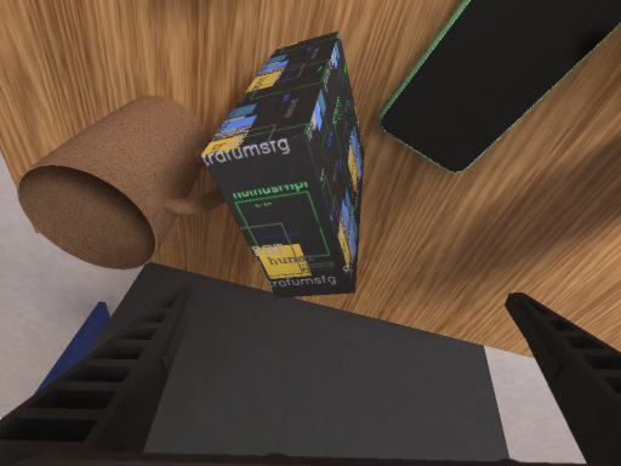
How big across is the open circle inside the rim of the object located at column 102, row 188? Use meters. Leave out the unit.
0.076
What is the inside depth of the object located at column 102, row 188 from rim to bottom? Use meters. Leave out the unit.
0.099
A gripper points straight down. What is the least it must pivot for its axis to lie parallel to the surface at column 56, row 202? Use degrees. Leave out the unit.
2
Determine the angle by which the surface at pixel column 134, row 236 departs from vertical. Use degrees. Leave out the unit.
2
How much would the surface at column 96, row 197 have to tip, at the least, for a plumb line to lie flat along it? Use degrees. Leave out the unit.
3
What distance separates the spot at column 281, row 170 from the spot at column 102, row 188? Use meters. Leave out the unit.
0.192
